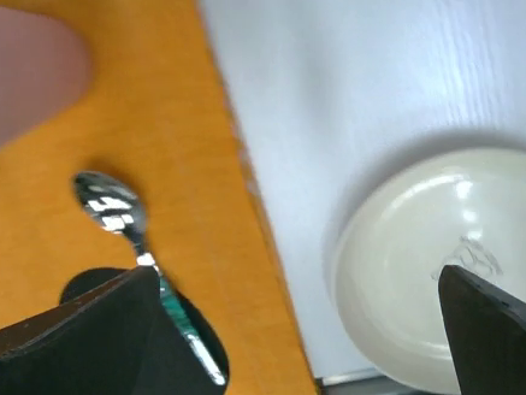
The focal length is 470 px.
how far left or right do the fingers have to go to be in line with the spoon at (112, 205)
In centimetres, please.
Should be 13.6 cm to the left.
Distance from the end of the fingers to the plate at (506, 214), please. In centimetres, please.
I estimate 23.7 cm.
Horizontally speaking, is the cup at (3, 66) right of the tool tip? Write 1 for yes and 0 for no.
0
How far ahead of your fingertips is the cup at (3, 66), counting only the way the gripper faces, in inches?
4.3 in forward.
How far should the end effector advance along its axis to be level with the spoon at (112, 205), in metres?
The spoon at (112, 205): 0.135 m.
